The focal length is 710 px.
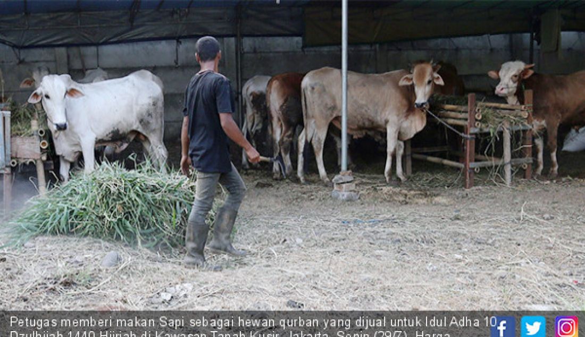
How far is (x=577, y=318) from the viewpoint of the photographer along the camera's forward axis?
4.66 m

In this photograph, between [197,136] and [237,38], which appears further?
[237,38]

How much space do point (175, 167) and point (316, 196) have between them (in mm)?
3112

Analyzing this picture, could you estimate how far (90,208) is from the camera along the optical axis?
249 inches

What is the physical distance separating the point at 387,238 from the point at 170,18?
7.80 meters

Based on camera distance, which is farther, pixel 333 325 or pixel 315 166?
pixel 315 166

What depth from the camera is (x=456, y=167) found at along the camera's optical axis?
1048 cm

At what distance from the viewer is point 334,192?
905cm

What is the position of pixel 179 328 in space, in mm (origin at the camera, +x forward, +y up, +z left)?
(4516, -1017, 717)

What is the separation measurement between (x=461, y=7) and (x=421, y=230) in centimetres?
623

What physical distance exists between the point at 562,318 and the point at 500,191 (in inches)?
192

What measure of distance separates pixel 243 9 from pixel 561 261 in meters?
8.65

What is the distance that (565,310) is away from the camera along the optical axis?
4.86 m

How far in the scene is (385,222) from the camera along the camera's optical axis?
7.60 metres

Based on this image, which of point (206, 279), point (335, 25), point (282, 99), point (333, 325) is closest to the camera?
point (333, 325)

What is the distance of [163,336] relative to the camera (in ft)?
14.4

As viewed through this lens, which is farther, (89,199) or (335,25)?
(335,25)

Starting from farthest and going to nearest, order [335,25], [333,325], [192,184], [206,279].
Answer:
[335,25]
[192,184]
[206,279]
[333,325]

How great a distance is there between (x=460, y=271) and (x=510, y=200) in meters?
3.32

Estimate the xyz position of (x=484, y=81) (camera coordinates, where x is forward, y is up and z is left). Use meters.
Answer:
(14.70, 1.80, -3.96)

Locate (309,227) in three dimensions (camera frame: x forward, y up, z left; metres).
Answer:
(7.40, -0.61, -0.17)

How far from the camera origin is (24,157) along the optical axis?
26.3 feet

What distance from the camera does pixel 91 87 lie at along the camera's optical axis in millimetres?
9023
